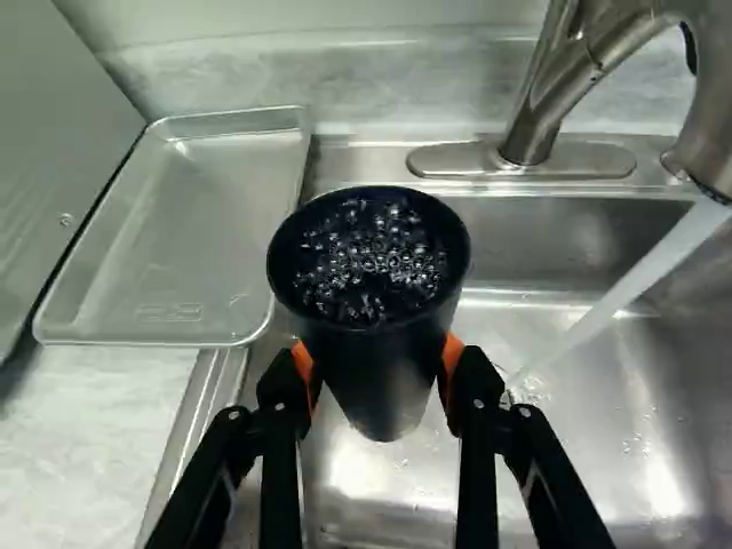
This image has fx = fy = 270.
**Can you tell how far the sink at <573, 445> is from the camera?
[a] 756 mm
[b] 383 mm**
b

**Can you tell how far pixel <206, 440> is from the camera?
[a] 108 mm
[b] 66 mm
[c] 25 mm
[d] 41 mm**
a

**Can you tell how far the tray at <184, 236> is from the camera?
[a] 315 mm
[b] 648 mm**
a

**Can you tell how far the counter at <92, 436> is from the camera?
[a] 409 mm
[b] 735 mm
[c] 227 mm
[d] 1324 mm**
c

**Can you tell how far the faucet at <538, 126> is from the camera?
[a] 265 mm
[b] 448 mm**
a

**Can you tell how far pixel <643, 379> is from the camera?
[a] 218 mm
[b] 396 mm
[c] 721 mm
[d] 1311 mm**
b

